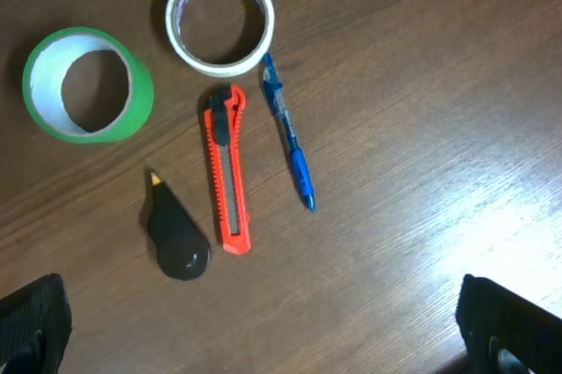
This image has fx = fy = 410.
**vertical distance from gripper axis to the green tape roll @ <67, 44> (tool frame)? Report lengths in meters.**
up: 0.009 m

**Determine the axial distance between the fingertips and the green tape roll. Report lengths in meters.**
0.259 m

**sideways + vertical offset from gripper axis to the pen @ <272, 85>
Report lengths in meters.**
right: 0.003 m, then down: 0.029 m

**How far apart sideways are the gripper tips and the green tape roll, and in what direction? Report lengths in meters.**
left: 0.163 m

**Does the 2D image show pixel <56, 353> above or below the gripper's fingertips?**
below

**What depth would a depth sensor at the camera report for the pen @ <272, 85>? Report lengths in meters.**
0.360 m

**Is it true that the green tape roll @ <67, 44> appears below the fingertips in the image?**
no

